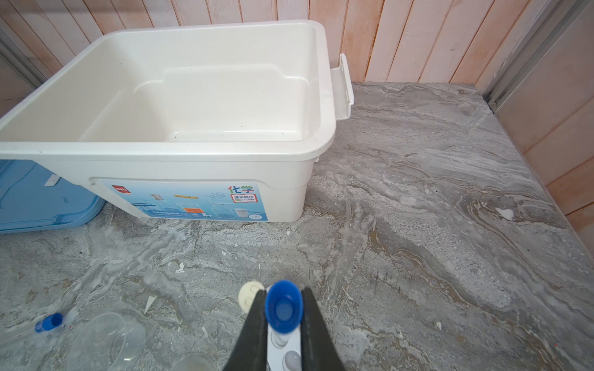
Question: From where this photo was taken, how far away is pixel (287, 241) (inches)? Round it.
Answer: Close to 12 inches.

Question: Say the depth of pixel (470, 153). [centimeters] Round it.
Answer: 36 centimeters from the camera.

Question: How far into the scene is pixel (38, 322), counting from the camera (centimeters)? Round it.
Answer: Looks like 25 centimeters.

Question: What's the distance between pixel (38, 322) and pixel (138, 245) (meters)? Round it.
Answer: Roughly 0.12 meters.

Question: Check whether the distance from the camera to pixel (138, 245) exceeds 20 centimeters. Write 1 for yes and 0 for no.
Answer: 1

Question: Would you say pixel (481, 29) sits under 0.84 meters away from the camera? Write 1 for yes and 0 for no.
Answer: 1

